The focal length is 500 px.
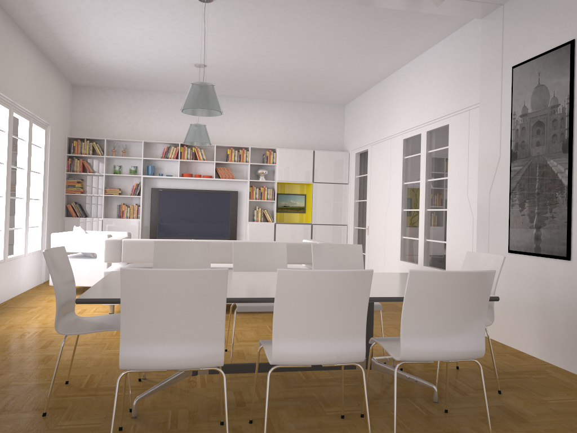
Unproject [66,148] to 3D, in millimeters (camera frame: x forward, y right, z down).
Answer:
(9055, -4019, -1041)

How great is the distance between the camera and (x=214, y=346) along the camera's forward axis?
233 centimetres

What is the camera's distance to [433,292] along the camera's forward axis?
2.49 metres

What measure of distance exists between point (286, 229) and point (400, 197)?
9.40 ft

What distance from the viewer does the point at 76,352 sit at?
13.4 ft

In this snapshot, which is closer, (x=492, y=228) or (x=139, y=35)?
(x=492, y=228)

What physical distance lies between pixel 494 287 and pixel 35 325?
169 inches

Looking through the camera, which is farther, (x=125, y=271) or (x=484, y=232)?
(x=484, y=232)

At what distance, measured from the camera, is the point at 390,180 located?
26.3ft

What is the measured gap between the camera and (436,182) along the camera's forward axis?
6.61 metres

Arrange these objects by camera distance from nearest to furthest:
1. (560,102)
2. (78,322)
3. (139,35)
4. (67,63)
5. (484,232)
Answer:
1. (78,322)
2. (560,102)
3. (484,232)
4. (139,35)
5. (67,63)

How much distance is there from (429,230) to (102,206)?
604 cm

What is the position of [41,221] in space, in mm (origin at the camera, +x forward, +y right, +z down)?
(7693, -3805, 244)

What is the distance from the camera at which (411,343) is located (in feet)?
8.29

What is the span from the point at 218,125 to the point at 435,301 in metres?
8.03

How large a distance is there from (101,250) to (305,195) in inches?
179

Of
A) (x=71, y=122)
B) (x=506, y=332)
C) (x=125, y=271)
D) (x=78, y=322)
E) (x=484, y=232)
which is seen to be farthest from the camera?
(x=71, y=122)

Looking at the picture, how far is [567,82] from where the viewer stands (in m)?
4.06

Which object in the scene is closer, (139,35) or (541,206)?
(541,206)

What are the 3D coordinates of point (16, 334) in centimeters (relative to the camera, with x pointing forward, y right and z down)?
(464, -253, 119)

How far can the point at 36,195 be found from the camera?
7.52m

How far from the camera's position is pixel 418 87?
7.12 metres

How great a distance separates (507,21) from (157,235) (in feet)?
22.9
